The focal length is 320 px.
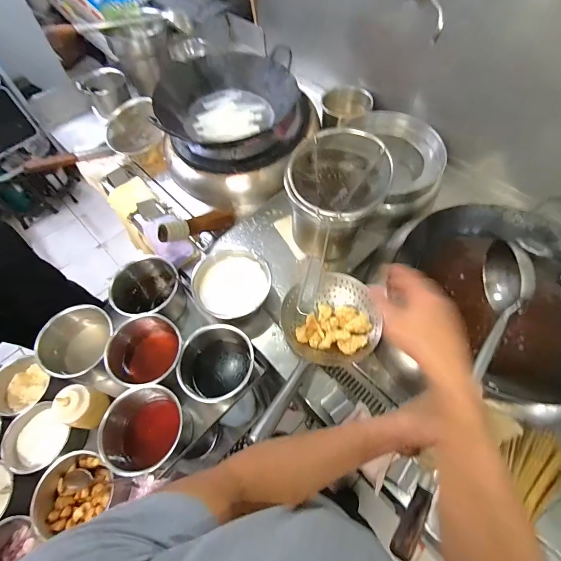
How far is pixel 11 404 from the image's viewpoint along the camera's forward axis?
0.690 meters

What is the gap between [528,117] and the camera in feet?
2.676

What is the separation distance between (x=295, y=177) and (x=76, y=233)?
1650 millimetres

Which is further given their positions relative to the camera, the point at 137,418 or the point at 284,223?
the point at 284,223

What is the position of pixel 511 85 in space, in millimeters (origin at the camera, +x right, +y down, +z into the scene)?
(581, -491, 810)

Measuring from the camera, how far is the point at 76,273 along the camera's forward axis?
1737mm

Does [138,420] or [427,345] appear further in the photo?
[138,420]

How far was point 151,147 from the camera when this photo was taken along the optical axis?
107.6 centimetres

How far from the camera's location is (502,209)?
29.29 inches

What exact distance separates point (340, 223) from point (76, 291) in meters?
1.052

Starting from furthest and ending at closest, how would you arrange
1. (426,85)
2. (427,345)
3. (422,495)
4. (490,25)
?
(426,85) > (490,25) > (422,495) > (427,345)

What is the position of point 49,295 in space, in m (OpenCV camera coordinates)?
(-0.795, 0.052, 1.109)

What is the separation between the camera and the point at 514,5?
0.722 m

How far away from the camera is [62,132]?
116.2 cm

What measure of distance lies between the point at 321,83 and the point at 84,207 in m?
1.461

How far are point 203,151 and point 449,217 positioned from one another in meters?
0.703

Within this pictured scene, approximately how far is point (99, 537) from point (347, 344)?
0.589 metres

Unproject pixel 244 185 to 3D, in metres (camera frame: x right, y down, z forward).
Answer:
(-0.111, -0.296, 1.006)

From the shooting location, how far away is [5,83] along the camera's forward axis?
1.439 metres

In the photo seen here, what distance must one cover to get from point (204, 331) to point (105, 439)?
0.931 feet

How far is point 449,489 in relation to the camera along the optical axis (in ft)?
1.073

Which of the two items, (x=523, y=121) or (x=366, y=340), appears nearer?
(x=366, y=340)

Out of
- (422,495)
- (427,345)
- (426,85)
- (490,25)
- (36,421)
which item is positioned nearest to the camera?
(427,345)
